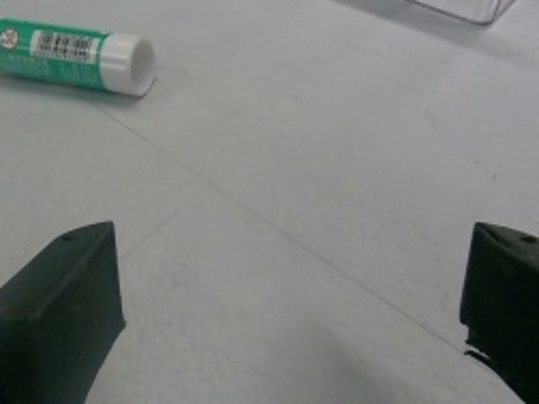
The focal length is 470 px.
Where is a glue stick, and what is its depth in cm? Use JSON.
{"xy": [56, 54], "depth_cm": 20.0}
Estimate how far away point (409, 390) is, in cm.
13.4
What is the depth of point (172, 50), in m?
0.235
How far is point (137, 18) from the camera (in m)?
0.254
